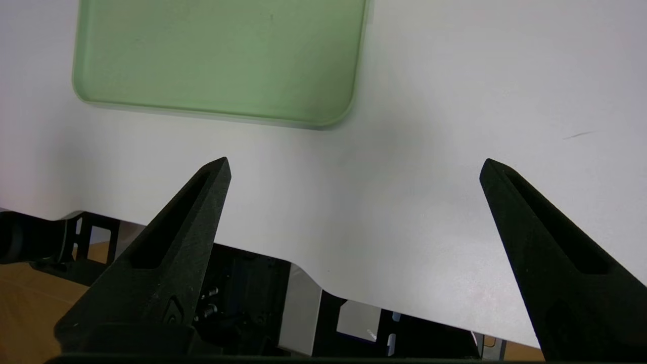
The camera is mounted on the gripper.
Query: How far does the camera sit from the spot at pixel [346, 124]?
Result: 33.6 cm.
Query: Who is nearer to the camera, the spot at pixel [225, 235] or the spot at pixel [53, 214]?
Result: The spot at pixel [225, 235].
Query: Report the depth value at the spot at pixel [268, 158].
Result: 36.0 cm.
